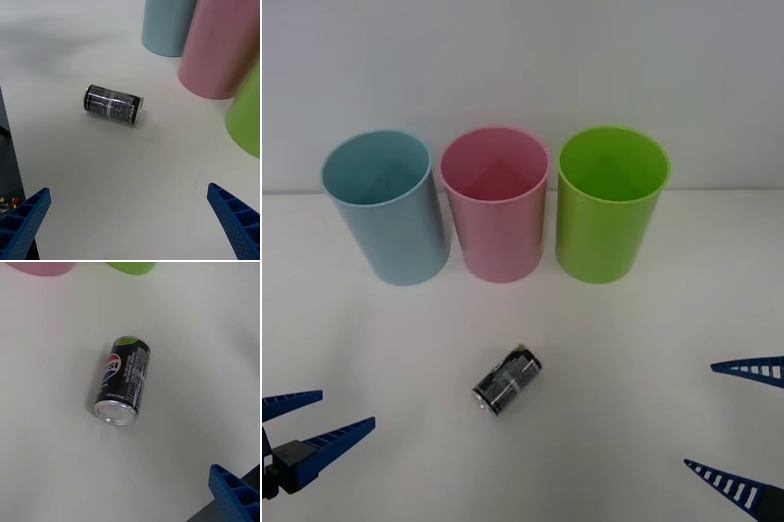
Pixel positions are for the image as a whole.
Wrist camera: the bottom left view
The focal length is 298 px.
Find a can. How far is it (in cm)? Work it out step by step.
Position in the image: (123, 378)
Edge pixels: (112, 424), (136, 338)
Size in pixels = sqrt((136 - 112)^2 + (424 - 338)^2) = 89 px
Real size ≈ 11.3 cm
Distance = focal length * real size / size in pixels = 298 * 11.3 / 89 = 37.8 cm
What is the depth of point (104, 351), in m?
0.415
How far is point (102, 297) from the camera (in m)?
0.462
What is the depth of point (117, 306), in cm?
46.9
